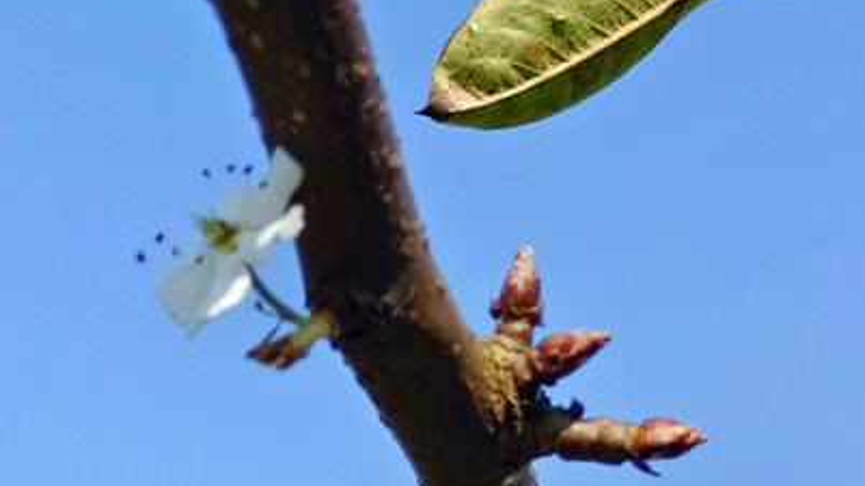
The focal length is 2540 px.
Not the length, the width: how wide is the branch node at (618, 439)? 8 millimetres
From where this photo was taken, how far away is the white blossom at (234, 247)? 459 millimetres
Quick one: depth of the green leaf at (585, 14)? 593 millimetres
